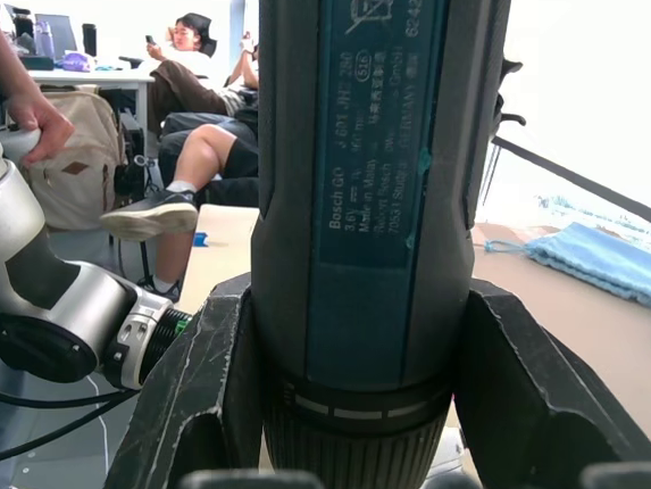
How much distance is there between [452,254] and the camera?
0.07m

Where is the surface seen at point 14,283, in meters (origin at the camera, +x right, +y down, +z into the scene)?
(-0.191, 0.024, 0.268)

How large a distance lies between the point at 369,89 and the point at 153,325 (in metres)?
0.29

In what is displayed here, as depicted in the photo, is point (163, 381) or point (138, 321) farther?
point (138, 321)

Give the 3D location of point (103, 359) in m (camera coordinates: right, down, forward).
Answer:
(-0.152, 0.079, 0.303)

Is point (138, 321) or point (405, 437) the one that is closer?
point (405, 437)

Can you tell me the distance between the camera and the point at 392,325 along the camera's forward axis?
6.8 cm

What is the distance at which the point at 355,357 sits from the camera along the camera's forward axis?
70 mm

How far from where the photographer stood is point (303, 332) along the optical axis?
70 millimetres

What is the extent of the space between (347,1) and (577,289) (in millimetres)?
728

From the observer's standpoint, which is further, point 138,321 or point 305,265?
point 138,321

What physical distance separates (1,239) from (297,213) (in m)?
0.27

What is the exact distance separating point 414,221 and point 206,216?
65.8 centimetres

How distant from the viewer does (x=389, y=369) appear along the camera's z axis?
2.82 inches

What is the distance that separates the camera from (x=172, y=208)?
1.13 m

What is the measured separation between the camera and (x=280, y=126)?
0.205 ft

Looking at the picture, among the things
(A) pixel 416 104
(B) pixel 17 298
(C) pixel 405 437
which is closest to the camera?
(A) pixel 416 104

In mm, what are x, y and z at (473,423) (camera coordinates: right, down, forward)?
(25, 31, 77)

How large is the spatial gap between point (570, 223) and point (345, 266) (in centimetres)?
91.5

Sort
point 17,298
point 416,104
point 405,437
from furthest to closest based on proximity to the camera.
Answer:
point 17,298, point 405,437, point 416,104

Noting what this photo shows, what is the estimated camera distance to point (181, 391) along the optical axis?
0.194 feet

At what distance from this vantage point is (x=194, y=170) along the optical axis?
1.29 meters

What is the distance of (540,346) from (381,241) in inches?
1.10
